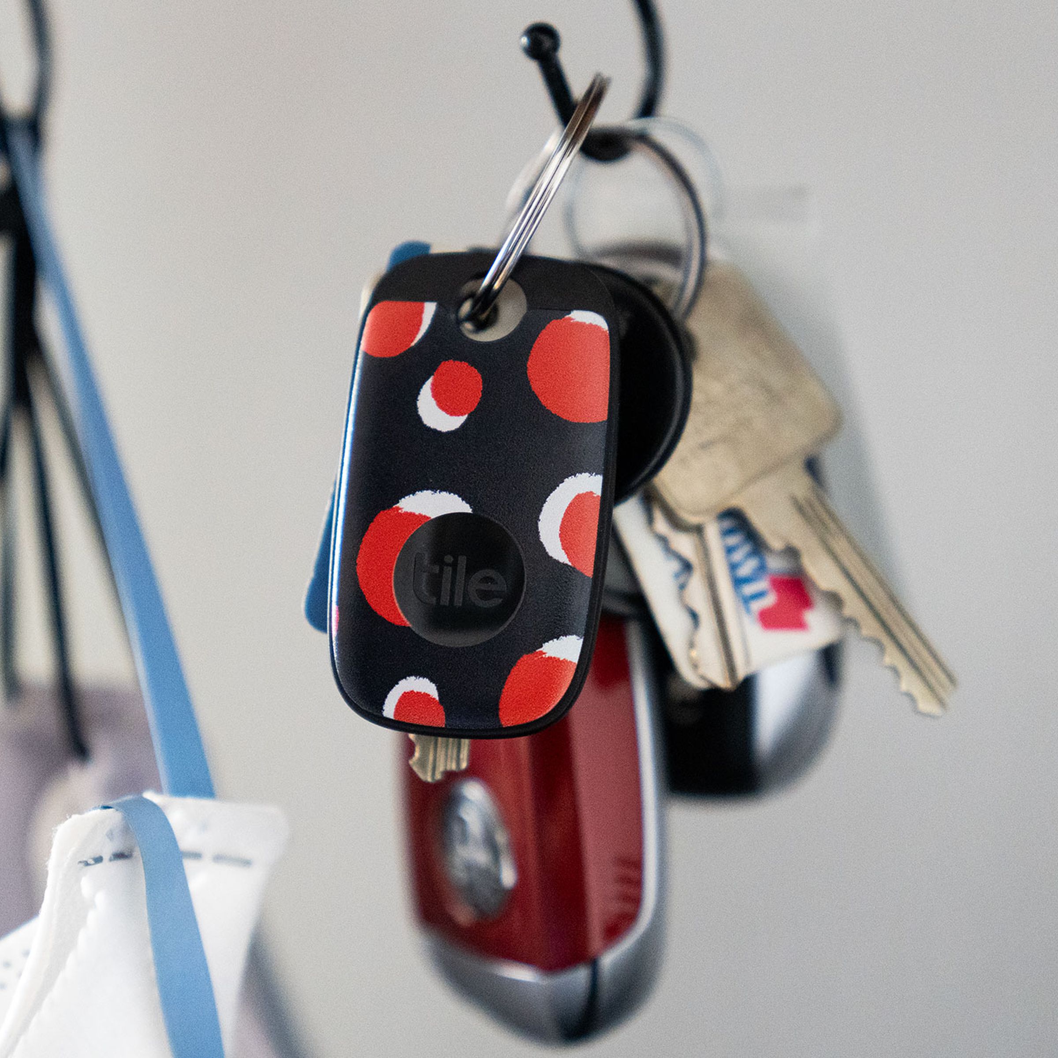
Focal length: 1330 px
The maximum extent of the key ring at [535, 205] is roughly 0.030 meters.
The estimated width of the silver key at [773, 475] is 0.024 meters.
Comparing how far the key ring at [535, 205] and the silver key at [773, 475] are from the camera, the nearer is the key ring.
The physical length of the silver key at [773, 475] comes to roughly 0.059 meters.
